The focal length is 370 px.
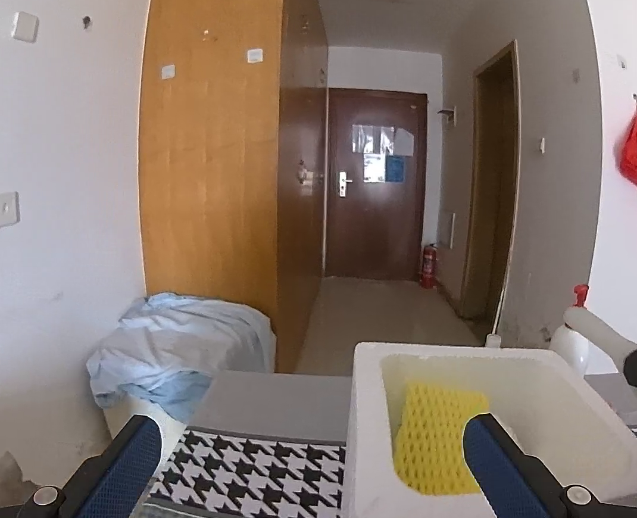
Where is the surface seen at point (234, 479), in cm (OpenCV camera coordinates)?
(-8.6, 22.1, 31.6)

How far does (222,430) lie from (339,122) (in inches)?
143.62

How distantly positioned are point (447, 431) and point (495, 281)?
8.022 feet

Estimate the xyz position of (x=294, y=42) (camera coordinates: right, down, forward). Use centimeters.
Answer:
(-10.4, -101.1, 148.8)

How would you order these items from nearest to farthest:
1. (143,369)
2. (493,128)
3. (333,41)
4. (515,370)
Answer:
1. (515,370)
2. (143,369)
3. (493,128)
4. (333,41)

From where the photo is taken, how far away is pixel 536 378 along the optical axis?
24.8cm

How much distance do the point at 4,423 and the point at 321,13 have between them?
3384 mm

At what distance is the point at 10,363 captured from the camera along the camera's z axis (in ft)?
2.255

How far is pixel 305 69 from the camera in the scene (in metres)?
1.893

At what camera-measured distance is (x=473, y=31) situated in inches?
93.97

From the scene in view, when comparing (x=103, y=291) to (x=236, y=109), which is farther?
(x=236, y=109)

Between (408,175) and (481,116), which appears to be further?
(408,175)

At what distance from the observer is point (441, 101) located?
3.497 m

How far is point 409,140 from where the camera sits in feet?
11.865

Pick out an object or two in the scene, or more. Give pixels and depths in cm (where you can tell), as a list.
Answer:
- yellow foam net (432,450)
- houndstooth tablecloth (250,491): 30.0 cm

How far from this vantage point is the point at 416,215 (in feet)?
12.353

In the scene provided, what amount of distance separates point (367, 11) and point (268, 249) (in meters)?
2.477

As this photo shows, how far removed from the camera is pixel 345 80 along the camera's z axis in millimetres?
3543
